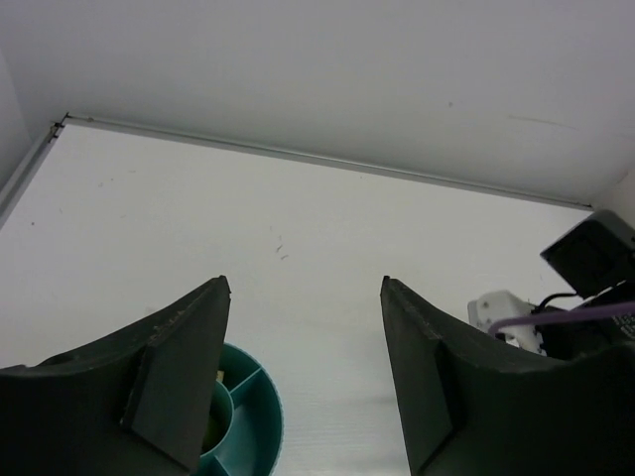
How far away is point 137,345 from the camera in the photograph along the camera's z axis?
0.272ft

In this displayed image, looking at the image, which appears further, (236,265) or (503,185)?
(503,185)

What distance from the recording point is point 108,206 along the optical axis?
0.537 meters

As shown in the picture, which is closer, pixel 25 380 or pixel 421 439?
pixel 25 380

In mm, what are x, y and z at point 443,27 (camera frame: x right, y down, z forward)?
(200, -349, 636)

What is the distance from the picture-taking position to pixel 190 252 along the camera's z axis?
1.719ft

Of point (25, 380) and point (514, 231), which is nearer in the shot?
point (25, 380)

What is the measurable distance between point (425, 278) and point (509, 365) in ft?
1.816

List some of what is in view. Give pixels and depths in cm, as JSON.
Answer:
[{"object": "cup", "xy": [250, 421], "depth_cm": 36.6}]

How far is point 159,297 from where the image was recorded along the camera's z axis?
46.9 centimetres

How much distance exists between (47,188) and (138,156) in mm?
138

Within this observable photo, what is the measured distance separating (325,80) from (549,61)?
0.408m

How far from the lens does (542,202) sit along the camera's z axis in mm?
875

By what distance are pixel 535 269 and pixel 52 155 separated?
80.4 centimetres

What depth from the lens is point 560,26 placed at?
0.653 metres

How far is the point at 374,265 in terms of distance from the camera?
59.3 cm

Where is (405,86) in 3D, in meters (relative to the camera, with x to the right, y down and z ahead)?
(0.153, -0.278, 0.708)

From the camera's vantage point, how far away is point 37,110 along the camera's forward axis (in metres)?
0.673
